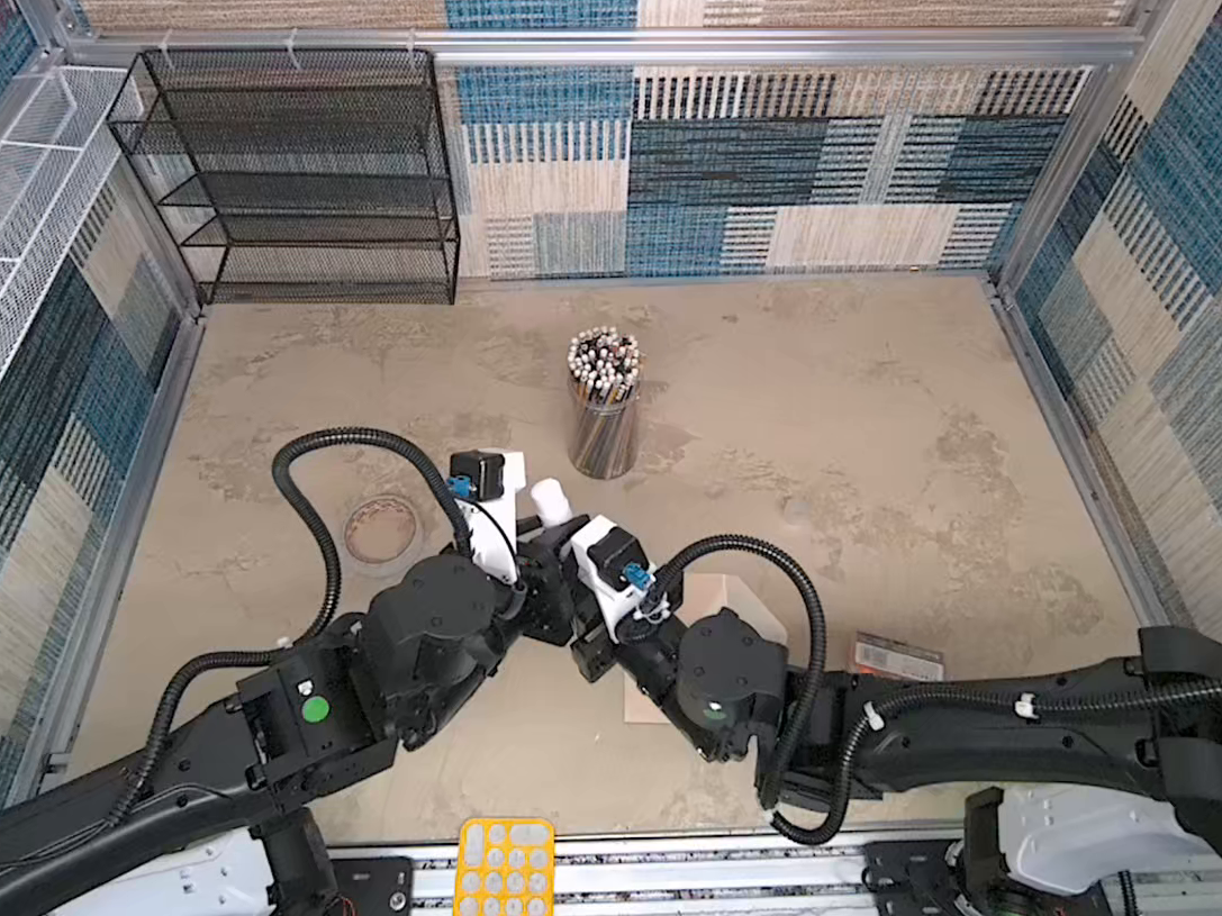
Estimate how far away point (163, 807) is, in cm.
46.1
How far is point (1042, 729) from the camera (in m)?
0.48
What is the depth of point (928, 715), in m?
0.53
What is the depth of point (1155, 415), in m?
0.97
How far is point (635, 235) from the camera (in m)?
1.21
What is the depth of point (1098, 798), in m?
0.56
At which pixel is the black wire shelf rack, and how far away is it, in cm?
(279, 177), 111.5 cm
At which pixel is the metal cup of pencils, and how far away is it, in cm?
(603, 362), 89.2 cm
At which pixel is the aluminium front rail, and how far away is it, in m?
(703, 913), 0.749 m
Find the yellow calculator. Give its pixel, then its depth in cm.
(504, 882), 74.8 cm
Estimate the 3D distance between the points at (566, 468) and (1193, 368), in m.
0.69
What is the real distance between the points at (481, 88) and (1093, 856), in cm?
92.8
